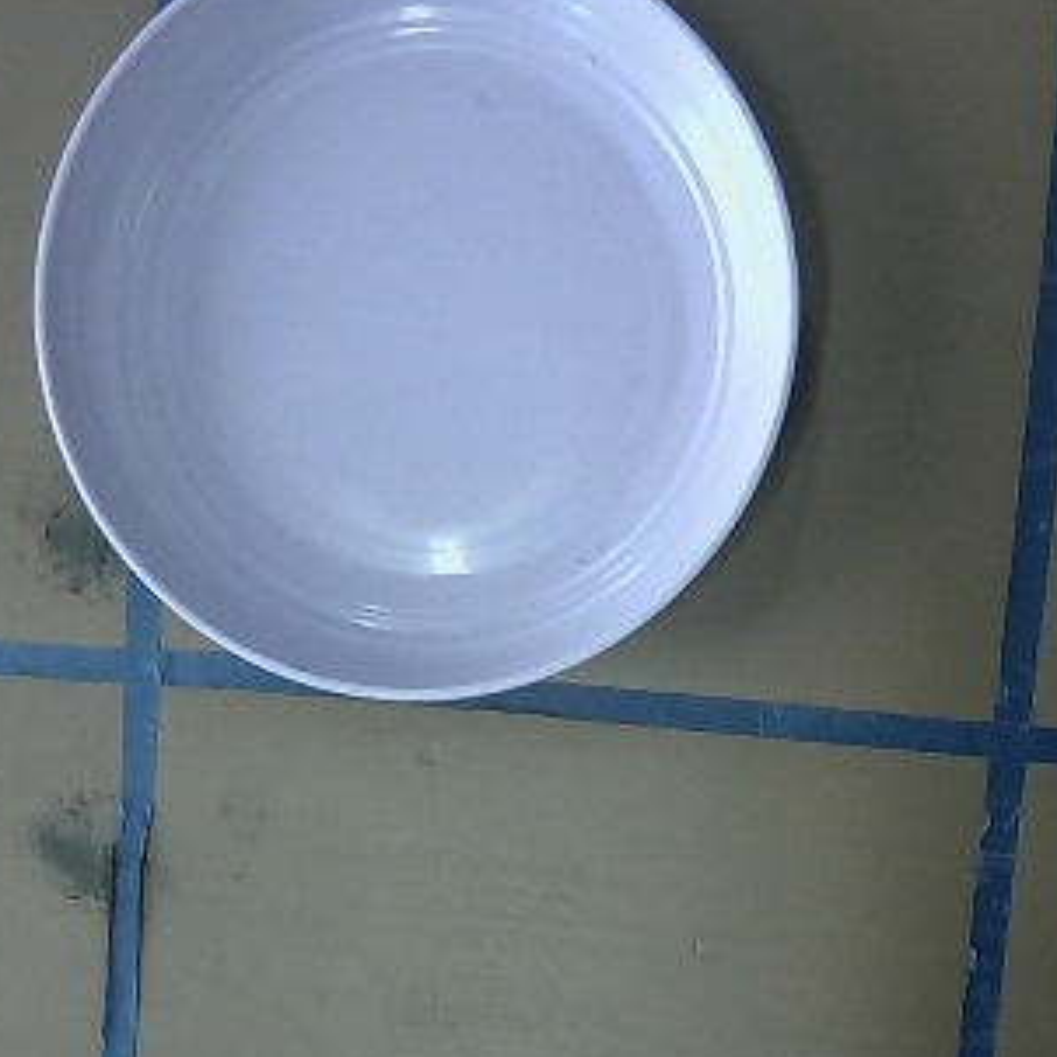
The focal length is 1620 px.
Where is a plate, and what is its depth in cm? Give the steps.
Location: (421, 264)
Edges: (36, 304), (796, 304)
Apparent span = 796 − 36 = 760 px
True span ≈ 19.6 cm
Distance = focal length × true span / apparent span = 1620 × 19.6 / 760 = 41.8 cm
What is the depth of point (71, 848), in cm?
45.9
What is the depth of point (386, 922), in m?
0.45
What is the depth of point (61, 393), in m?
0.42
